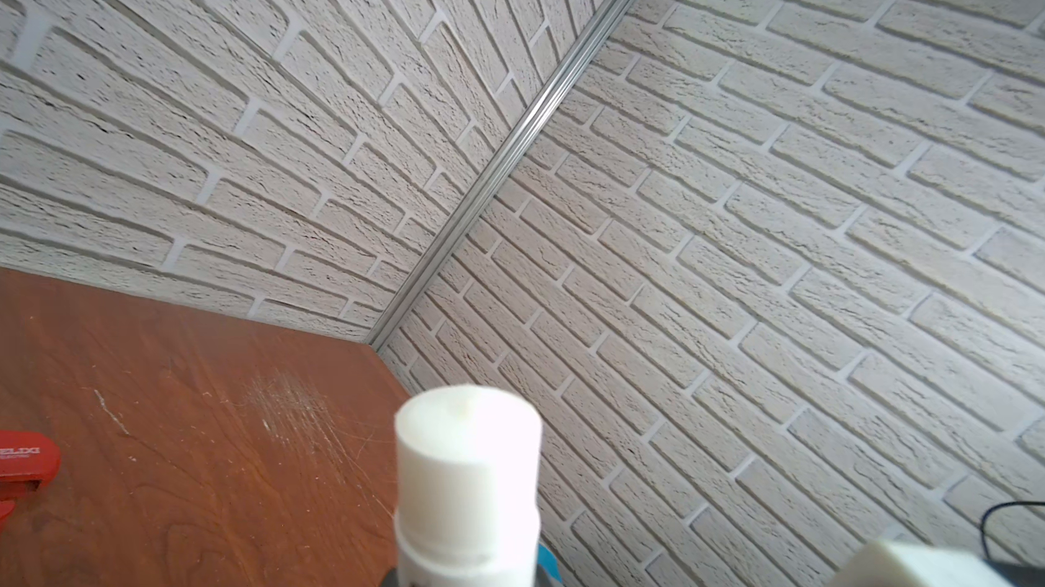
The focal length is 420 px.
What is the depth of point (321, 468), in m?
0.488
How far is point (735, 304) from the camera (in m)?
0.620
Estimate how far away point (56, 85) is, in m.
0.380
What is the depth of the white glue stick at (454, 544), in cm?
6.9
